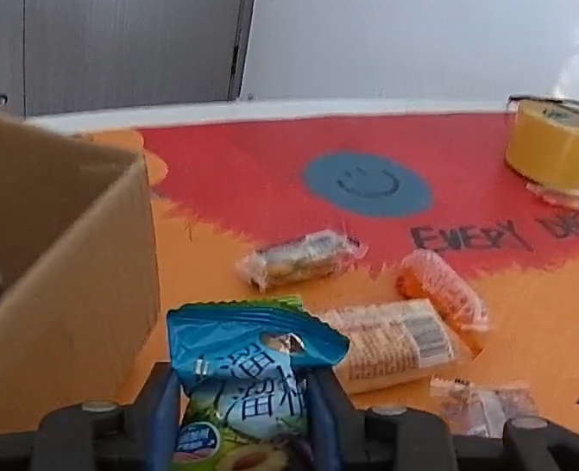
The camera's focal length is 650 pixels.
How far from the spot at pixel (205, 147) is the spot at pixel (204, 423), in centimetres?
That's roughly 34.5 centimetres.
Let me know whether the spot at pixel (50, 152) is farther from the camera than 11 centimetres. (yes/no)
Yes
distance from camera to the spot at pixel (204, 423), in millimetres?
134 millimetres, roughly.
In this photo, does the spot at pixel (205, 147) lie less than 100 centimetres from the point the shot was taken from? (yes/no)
Yes
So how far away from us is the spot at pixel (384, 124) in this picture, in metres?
I'd say 0.549 metres.
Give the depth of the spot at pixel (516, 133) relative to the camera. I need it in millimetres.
Roughly 513 millimetres from the viewpoint.
